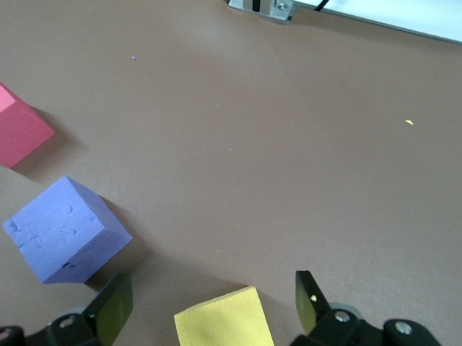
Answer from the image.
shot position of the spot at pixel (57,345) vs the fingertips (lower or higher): Lower.
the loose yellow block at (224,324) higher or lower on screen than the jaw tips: Lower.
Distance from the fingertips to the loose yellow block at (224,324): 49 mm.
